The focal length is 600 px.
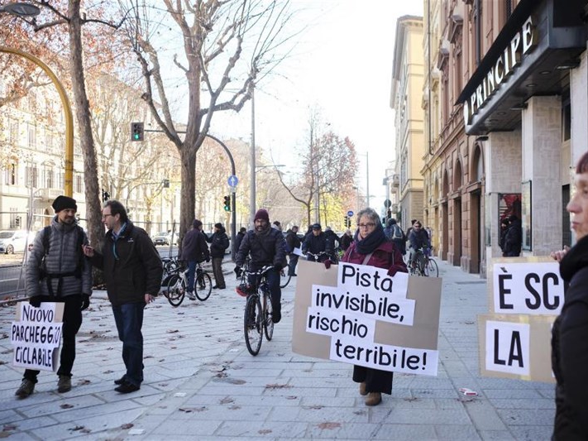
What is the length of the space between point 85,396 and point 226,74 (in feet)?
50.7

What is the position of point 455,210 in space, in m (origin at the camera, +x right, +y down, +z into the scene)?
(6.85, -0.42, 25.50)

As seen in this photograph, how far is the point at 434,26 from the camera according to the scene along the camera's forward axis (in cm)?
3477

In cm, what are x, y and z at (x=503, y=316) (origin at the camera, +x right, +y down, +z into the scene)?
(136, 62, 389)

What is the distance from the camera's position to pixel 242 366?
7.10m

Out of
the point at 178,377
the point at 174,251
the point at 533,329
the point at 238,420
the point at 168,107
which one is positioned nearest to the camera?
the point at 533,329

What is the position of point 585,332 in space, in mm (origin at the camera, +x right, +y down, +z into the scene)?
(766, 293, 1573)

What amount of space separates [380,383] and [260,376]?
1642mm

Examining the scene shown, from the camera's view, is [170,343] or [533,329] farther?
[170,343]

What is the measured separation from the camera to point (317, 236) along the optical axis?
55.4 feet

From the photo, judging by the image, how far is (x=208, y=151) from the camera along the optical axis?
58859 mm

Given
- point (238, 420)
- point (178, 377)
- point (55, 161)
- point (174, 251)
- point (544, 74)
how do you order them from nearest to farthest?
point (238, 420) → point (178, 377) → point (544, 74) → point (174, 251) → point (55, 161)

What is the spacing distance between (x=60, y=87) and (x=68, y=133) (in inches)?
36.0

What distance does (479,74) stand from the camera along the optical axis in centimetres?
1427

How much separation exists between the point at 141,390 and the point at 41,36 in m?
22.6

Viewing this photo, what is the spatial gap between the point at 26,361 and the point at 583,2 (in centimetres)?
918

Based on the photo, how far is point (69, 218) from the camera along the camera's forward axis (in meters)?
6.17

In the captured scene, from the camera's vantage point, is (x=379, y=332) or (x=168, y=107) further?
(x=168, y=107)

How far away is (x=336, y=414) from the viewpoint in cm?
510

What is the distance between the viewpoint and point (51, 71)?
11432 mm

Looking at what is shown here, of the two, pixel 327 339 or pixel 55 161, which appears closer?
pixel 327 339

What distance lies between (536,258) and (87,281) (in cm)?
436

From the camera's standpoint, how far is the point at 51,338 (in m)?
5.87
